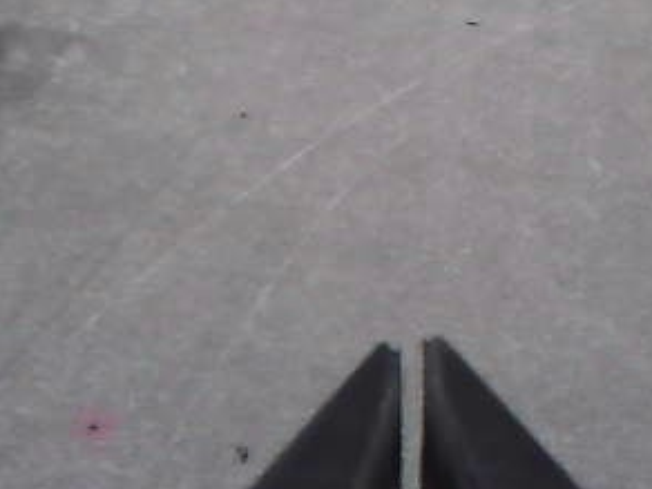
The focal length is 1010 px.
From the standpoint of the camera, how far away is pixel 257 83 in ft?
1.261

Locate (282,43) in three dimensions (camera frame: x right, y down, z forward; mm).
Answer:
(-18, -82, 411)

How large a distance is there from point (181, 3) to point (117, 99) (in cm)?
8.0

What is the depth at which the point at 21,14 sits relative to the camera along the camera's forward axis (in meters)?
0.413

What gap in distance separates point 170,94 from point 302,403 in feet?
0.501

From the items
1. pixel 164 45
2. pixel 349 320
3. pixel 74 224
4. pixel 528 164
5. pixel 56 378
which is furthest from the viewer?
pixel 164 45

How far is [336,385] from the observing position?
27.3 cm

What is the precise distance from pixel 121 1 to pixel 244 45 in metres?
0.061

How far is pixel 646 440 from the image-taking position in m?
0.265

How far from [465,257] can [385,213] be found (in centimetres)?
3.2

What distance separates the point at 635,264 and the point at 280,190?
0.117m

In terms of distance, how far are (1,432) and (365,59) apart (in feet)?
0.702

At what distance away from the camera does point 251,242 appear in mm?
314

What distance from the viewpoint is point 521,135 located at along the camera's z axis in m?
0.372

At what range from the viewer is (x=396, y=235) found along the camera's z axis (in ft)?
1.054

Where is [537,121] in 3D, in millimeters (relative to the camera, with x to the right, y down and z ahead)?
(81, -47, 380)

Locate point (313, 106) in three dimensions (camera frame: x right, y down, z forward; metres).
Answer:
(-0.005, -0.052, 0.376)

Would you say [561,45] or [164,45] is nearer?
[164,45]

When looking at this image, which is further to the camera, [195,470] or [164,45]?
[164,45]

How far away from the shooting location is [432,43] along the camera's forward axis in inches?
16.59

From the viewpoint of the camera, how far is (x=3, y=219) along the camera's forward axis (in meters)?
0.314

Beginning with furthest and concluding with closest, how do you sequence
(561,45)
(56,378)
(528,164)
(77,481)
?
(561,45)
(528,164)
(56,378)
(77,481)

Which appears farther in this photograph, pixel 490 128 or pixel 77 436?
pixel 490 128
